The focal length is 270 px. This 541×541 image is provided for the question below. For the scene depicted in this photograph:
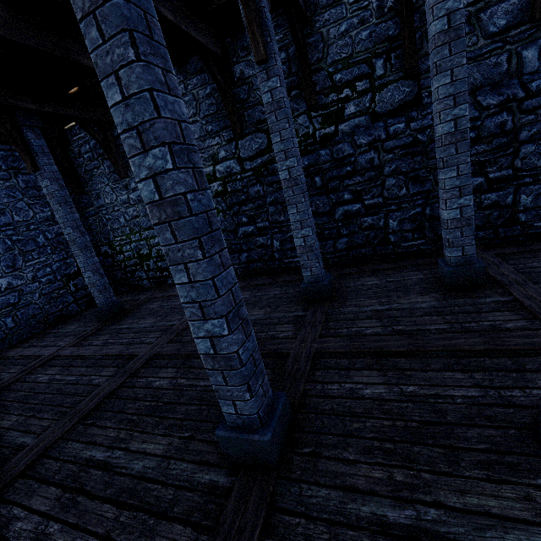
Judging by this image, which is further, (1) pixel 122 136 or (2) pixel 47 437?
(2) pixel 47 437

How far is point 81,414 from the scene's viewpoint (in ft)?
12.3

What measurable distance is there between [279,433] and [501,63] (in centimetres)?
739

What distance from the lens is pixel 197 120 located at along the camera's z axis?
24.7ft

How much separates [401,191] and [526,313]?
3.47 metres

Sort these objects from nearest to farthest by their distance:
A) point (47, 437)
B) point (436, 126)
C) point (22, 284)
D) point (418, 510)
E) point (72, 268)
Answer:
point (418, 510), point (47, 437), point (436, 126), point (22, 284), point (72, 268)

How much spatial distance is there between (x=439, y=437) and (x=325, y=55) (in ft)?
23.9

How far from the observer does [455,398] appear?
254 cm

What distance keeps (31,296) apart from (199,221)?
31.1 ft

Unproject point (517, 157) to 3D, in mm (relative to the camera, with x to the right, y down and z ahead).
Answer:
(4749, -2167, 5195)

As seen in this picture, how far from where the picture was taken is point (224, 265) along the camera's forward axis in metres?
2.10

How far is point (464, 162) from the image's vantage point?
386cm

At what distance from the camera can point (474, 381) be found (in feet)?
8.74

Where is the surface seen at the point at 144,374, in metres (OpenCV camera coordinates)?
(-2.04, 1.68, 4.40)

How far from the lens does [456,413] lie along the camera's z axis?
2.40 meters

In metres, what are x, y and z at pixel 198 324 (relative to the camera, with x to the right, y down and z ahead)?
(-0.56, 0.42, 2.10)

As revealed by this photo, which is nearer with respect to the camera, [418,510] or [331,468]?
[418,510]

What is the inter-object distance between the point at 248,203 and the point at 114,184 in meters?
5.01

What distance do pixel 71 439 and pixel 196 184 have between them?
3669mm

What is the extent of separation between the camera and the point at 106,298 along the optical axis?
24.9 ft

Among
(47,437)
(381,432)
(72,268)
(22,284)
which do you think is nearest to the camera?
(381,432)

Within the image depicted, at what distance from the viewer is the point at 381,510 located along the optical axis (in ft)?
6.15

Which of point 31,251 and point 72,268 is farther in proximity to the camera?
point 72,268
